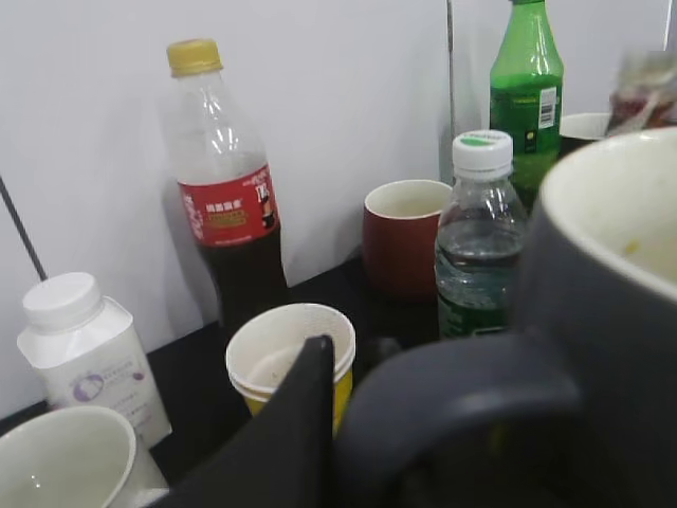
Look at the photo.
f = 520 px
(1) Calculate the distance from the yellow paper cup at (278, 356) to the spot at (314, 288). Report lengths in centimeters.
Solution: About 15.8 cm, straight-line.
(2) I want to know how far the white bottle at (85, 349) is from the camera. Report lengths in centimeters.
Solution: Its depth is about 25.9 cm.
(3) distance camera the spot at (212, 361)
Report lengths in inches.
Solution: It's roughly 14.6 in from the lens.
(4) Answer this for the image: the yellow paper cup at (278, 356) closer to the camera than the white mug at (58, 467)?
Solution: nope
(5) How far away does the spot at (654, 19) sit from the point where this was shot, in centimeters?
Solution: Roughly 60.4 cm from the viewpoint.
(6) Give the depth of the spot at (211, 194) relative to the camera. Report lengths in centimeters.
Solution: Estimated at 29.2 cm.
